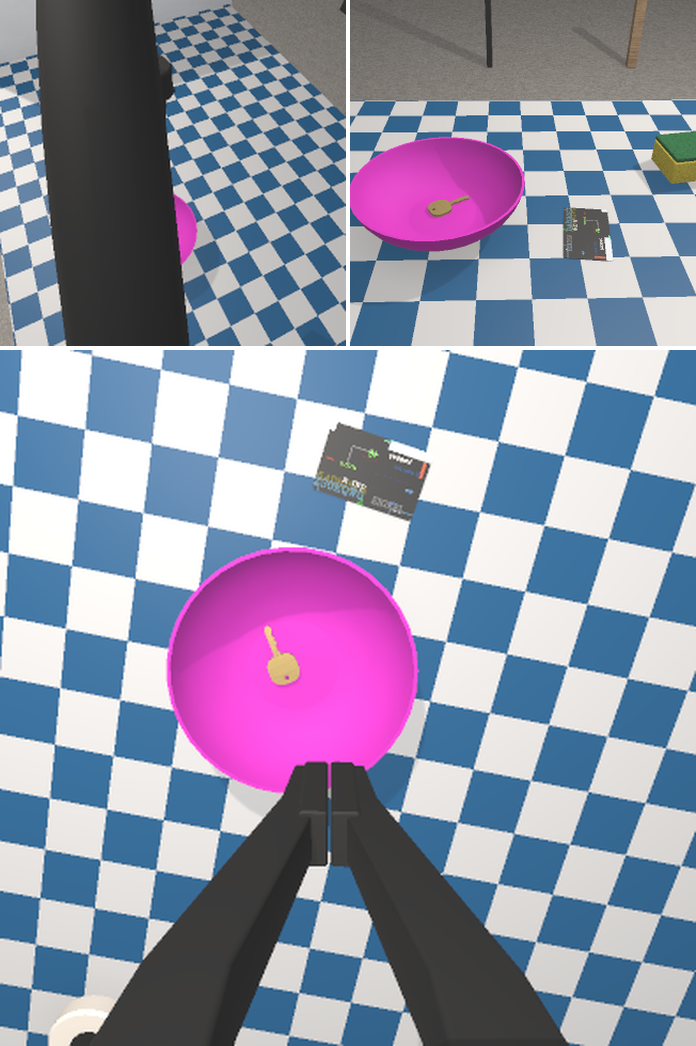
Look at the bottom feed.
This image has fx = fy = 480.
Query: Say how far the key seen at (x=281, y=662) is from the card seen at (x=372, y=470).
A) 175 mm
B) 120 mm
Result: A) 175 mm
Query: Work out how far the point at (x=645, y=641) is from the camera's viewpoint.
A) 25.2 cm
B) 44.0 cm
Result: B) 44.0 cm
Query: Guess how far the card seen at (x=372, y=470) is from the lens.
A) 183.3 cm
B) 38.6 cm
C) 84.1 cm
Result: B) 38.6 cm
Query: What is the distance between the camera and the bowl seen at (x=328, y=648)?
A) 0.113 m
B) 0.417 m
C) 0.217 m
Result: B) 0.417 m
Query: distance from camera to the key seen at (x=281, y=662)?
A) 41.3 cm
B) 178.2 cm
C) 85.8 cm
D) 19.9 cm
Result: A) 41.3 cm
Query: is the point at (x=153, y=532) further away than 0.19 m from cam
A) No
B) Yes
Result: B) Yes
